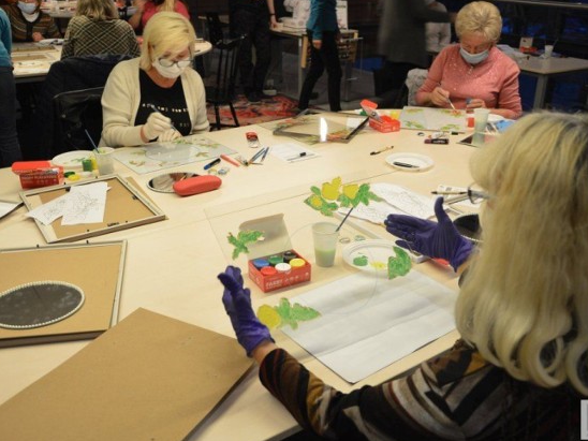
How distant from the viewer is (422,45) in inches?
125

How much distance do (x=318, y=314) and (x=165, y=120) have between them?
3.93 ft

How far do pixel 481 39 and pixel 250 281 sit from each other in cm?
197

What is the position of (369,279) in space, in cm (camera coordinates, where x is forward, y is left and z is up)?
(128, -18, -14)

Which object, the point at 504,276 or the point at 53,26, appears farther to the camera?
the point at 53,26

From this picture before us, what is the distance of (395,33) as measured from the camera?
10.4 ft

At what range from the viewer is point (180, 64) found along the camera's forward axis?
2187 mm

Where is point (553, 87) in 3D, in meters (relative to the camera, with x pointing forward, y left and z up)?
(4.96, -2.43, 1.25)

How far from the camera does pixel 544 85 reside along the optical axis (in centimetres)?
395

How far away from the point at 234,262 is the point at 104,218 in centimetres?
46

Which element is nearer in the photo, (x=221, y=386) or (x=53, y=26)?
(x=221, y=386)

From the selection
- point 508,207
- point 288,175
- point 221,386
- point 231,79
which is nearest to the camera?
point 508,207

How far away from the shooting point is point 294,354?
1042mm

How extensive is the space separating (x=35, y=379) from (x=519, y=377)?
823 mm

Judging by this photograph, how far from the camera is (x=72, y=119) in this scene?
2382 millimetres

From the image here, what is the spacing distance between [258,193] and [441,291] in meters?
0.73

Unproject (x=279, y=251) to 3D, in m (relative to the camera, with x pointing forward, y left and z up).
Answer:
(1.35, 0.04, -0.08)

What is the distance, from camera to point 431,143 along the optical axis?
7.32 ft

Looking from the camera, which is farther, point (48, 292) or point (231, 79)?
point (231, 79)

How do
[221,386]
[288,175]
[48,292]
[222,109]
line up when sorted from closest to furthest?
[221,386] → [48,292] → [288,175] → [222,109]

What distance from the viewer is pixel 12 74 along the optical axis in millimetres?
2884

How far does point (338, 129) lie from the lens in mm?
2380

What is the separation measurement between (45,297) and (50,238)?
0.97ft
